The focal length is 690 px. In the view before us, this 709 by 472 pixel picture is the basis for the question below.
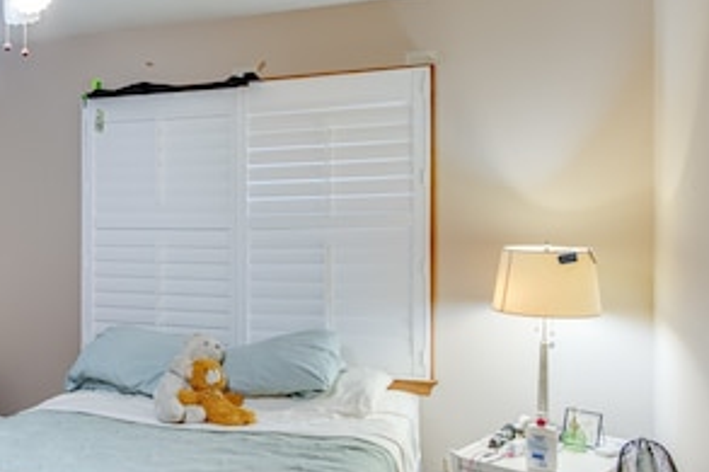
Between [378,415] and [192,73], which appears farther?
[192,73]

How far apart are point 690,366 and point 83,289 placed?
275cm

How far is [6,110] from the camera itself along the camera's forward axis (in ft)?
12.2

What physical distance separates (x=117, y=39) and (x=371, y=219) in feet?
5.59

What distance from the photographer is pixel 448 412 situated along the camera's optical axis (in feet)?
10.5

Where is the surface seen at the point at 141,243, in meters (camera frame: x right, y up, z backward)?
(-1.13, -0.04, -3.48)

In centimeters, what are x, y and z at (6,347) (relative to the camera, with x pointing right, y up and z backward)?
(-204, -65, -375)

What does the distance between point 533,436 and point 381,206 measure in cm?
125

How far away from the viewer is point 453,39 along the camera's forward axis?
3189 millimetres

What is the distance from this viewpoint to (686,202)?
8.10 ft

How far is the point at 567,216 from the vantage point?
3.08 meters

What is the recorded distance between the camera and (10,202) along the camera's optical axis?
3735mm

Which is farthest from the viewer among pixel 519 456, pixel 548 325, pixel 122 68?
pixel 122 68

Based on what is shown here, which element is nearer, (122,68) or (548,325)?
(548,325)

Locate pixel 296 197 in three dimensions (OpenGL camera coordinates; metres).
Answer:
(-0.30, 0.18, -3.31)

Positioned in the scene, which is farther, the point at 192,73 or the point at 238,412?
the point at 192,73

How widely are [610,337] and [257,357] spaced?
1.45 meters

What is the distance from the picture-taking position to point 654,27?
298cm

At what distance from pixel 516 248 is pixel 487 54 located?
0.89 metres

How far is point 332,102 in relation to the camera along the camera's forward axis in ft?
10.7

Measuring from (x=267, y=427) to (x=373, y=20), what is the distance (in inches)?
74.9

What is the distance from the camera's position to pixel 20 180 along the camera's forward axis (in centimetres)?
372

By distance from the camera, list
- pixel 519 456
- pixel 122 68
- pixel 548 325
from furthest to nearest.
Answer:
pixel 122 68 → pixel 548 325 → pixel 519 456
